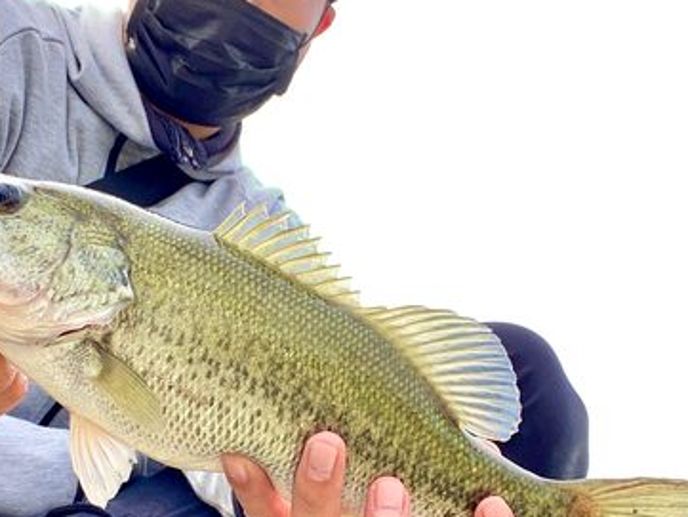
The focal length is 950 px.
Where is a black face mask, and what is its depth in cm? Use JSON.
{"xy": [206, 52], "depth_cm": 71.5}
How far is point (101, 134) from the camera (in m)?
0.705
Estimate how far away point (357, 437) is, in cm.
49.7
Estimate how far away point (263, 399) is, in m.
0.483
